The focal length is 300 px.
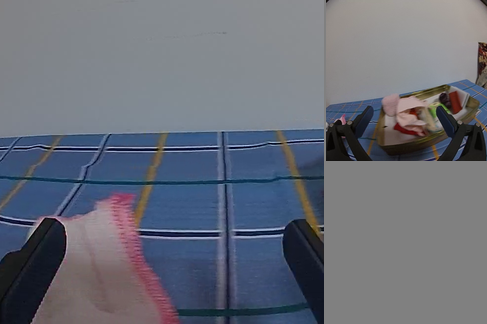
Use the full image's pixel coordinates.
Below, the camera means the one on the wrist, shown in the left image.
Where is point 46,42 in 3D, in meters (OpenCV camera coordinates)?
(-0.172, -0.173, 0.400)

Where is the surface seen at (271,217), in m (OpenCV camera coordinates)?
(0.097, 0.051, 0.255)

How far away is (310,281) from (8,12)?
487mm

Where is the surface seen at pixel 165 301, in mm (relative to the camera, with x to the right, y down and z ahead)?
(1, 93, 187)

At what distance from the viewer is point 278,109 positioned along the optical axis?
0.412 meters

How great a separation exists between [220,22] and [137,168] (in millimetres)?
216

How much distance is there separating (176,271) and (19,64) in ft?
1.277

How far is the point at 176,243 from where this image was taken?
0.240 meters

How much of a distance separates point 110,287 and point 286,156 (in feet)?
0.833

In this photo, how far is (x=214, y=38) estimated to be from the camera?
1.228 feet

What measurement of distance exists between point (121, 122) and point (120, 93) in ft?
0.147

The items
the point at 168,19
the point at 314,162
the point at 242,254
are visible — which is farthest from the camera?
the point at 168,19

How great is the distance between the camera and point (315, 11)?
33.2 centimetres

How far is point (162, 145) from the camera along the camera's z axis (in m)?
0.394

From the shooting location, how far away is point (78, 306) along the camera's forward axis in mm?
181

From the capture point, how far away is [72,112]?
0.453 meters

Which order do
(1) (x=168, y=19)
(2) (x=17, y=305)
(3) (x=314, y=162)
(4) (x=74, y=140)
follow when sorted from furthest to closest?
(4) (x=74, y=140)
(1) (x=168, y=19)
(3) (x=314, y=162)
(2) (x=17, y=305)

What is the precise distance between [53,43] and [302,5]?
355 millimetres

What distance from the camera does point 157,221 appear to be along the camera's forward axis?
26.6 cm

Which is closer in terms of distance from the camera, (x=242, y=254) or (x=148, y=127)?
(x=242, y=254)

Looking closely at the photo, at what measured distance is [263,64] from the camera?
1.255 ft

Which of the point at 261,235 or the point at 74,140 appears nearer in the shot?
the point at 261,235
